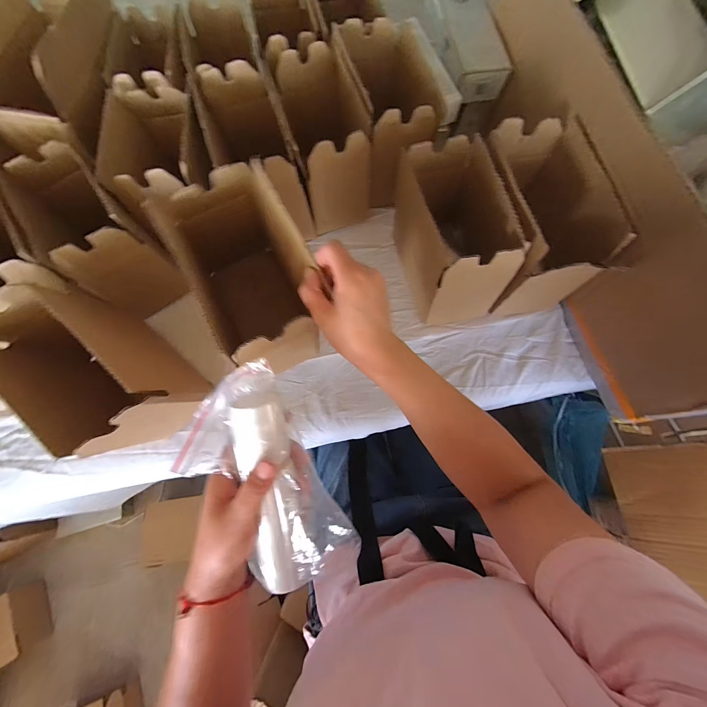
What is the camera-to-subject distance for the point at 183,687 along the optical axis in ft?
0.859

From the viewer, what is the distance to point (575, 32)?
0.356 meters

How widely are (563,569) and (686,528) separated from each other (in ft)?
1.289

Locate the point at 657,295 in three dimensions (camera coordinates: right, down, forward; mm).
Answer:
(301, -57, 300)

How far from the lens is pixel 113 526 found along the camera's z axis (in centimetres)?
109.5

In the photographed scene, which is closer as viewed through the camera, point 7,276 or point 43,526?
point 7,276

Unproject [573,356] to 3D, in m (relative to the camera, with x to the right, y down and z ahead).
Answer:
(0.346, 0.005, 0.477)

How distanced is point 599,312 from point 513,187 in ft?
0.643

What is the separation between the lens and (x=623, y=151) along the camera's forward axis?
316mm

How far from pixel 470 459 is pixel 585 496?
0.598 m

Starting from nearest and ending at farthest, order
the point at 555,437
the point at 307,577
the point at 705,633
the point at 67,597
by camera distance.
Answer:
the point at 705,633 < the point at 307,577 < the point at 555,437 < the point at 67,597

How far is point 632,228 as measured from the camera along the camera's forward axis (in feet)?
1.038

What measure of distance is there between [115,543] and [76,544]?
13.4 cm

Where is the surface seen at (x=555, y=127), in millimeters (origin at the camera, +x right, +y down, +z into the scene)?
(250, -279, 374)

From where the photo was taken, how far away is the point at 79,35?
0.411m

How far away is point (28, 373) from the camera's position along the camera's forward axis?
346 mm

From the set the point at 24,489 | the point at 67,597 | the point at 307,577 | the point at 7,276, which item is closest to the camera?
the point at 307,577

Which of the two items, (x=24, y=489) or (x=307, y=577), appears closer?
(x=307, y=577)

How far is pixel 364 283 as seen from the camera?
0.849 feet

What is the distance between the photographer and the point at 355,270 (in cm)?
25.9

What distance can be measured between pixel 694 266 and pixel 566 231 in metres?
0.181

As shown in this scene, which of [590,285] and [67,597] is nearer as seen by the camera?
[590,285]

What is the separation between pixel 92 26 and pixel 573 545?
0.823 metres
